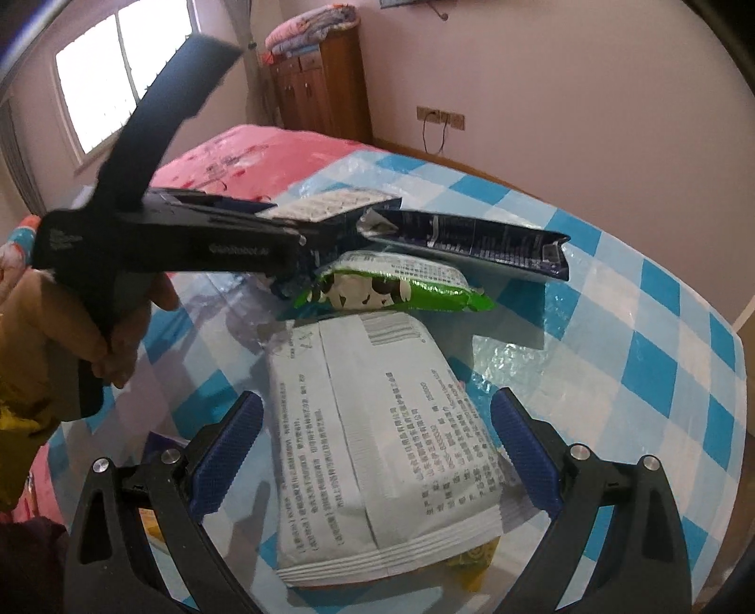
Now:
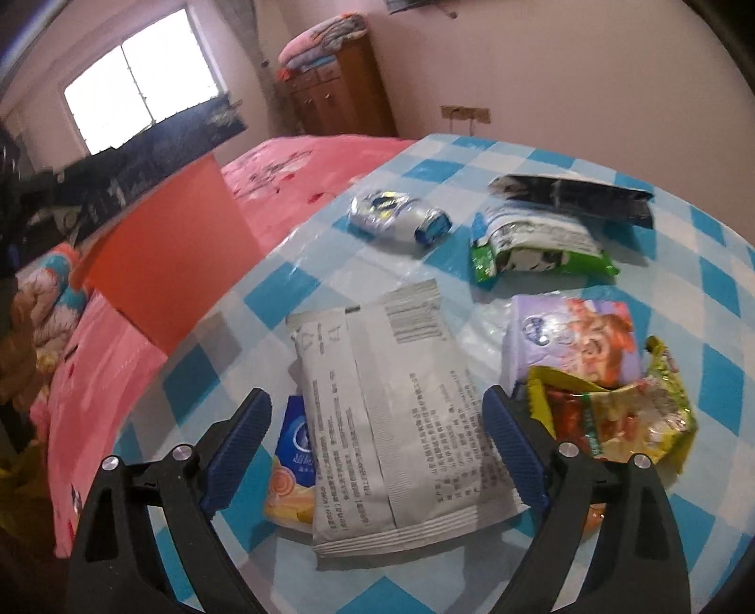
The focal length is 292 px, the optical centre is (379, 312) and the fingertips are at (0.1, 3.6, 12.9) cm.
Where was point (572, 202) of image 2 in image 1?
[453, 244]
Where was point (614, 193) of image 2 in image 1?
[514, 235]
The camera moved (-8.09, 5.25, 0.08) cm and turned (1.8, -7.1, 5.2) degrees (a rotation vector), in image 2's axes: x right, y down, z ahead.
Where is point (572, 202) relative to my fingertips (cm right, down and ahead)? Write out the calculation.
Same point in image 1: (453, 244)
Lens distortion: too large to triangulate
Depth by eye ≈ 17.6 cm
Right of the camera ≈ 14.8 cm
Down from the camera ≈ -8.5 cm
From the fingertips = (right, down, depth) - fingertips = (14.8, -8.5, 17.6) - (0.1, 3.6, 12.9) = (14.7, -12.1, 4.7) cm
Would the fingertips close on that exact spot? no
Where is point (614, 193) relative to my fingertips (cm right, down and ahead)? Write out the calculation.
Same point in image 1: (514, 235)
Lens distortion: too large to triangulate
Depth by eye ≈ 15.4 cm
Right of the camera ≈ 18.0 cm
Down from the camera ≈ -9.1 cm
From the fingertips = (right, down, depth) - fingertips = (18.0, -9.1, 15.4) - (0.1, 3.6, 12.9) = (17.9, -12.7, 2.5) cm
Would the fingertips close on that exact spot? no
